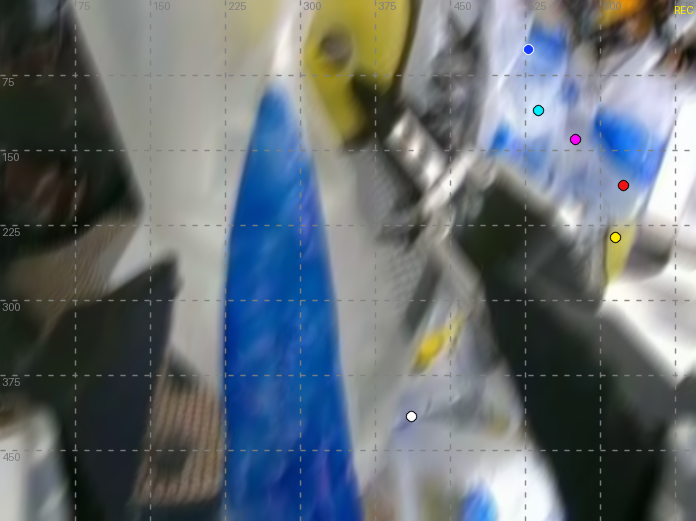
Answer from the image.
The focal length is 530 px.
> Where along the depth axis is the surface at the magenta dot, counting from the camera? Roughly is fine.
Approx. 929 mm
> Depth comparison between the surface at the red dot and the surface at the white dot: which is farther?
The surface at the red dot
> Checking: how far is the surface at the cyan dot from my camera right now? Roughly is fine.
Approx. 837 mm
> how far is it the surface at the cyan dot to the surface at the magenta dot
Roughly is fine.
Approx. 131 mm
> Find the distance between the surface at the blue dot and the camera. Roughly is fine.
Approx. 848 mm
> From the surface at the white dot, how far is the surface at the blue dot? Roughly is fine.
Approx. 463 mm
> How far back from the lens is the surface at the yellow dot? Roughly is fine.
Approx. 770 mm
